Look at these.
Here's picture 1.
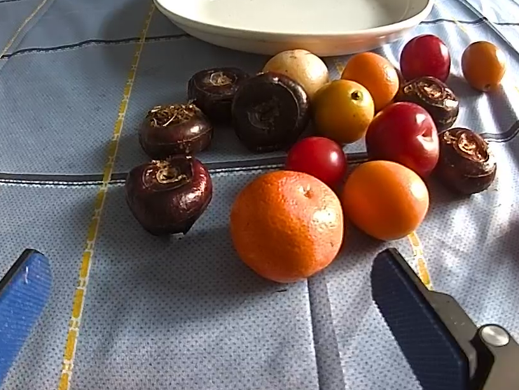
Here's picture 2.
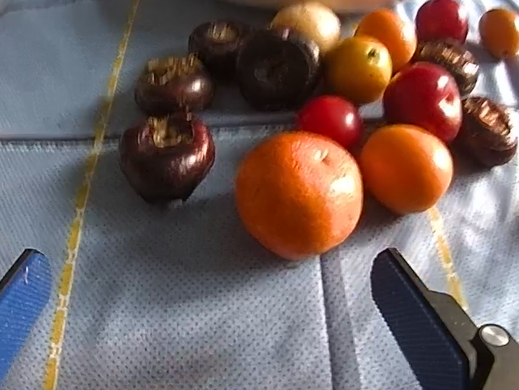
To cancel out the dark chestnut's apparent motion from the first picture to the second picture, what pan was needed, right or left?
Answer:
left
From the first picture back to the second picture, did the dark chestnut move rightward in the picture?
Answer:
no
